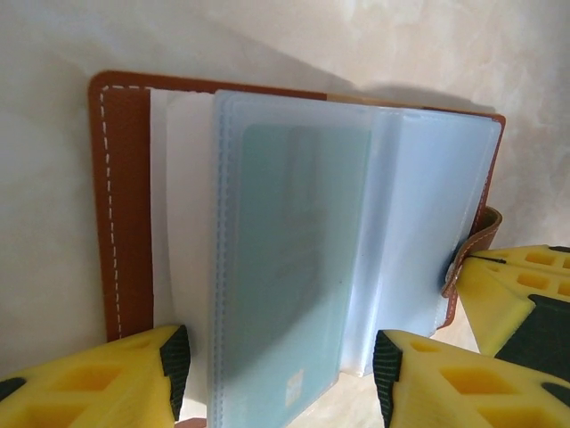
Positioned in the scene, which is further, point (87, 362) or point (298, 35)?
point (298, 35)

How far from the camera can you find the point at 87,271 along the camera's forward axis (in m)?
0.081

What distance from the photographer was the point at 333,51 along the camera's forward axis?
10.0 cm

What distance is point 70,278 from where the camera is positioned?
79mm

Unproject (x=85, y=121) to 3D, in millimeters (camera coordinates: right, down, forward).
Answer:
(-40, -20, 72)

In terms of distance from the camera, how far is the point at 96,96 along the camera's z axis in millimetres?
71

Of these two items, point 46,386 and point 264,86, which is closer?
point 46,386

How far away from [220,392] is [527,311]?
0.108 meters

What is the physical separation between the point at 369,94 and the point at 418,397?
8.6 cm

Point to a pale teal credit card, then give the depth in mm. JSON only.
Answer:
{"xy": [294, 259], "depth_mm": 93}

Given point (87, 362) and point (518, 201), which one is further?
point (518, 201)

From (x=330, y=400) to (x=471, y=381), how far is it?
0.294ft

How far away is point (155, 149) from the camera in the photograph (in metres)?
0.078

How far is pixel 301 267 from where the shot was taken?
0.096 meters

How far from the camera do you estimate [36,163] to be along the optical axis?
69 millimetres

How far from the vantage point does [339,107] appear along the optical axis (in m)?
0.091

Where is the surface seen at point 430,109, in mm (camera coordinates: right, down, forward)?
(56, -40, 128)
